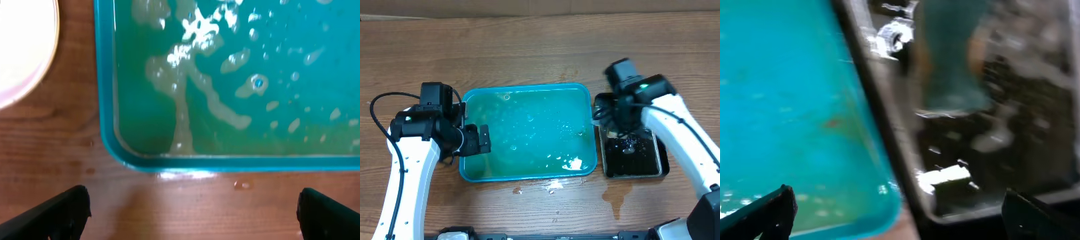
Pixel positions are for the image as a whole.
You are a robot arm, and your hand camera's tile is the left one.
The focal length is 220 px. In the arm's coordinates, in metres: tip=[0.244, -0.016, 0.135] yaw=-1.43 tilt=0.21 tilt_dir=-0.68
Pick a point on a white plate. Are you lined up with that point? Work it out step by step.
White plate: at (6, 53)
Where the gripper would land: (172, 111)
Error right in the picture ≈ -0.142 m
Error up in the picture ≈ 0.058 m
Picture right, in the arm's axes = (cos(yaw), sin(yaw)) = (cos(-1.43), sin(-1.43)) = (0.140, -0.990)
Picture up, in the arm's axes = (-sin(yaw), cos(yaw)) = (0.990, 0.140)
Move = error right × picture right + error up × picture up = -0.142 × (0.140, -0.990) + 0.058 × (0.990, 0.140) = (0.038, 0.149) m
Target = tip + move = (0.244, -0.016) + (0.038, 0.149) = (0.282, 0.133) m
Distance to move = √(0.038² + 0.149²) = 0.154 m
Lined up (within 0.02 m)? 0.154 ≥ 0.02, so no
